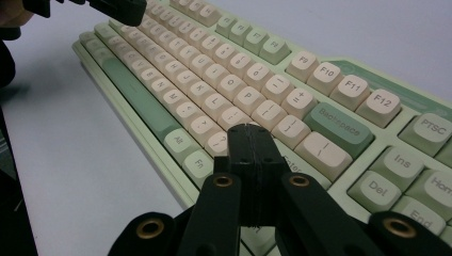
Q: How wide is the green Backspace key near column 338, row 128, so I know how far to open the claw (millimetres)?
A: 18 mm.
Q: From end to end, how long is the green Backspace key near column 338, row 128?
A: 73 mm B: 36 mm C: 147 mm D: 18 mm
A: B: 36 mm
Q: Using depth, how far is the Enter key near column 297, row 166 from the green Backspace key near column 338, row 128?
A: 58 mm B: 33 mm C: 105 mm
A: B: 33 mm
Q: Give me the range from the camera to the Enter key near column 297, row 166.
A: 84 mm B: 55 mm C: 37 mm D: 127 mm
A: D: 127 mm
